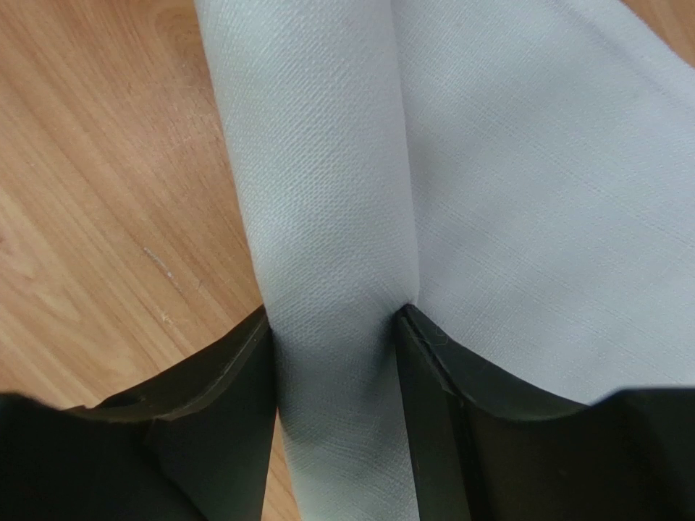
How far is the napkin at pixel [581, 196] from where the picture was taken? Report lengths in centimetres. 14.4 centimetres.
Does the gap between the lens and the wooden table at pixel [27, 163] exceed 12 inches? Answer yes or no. No.
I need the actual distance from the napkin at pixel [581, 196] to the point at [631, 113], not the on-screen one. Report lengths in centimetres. 2.7 centimetres.
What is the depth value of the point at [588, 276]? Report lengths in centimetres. 15.1 centimetres.
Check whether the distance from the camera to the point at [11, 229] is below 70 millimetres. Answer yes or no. No.
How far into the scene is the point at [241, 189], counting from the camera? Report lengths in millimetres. 118 millimetres.
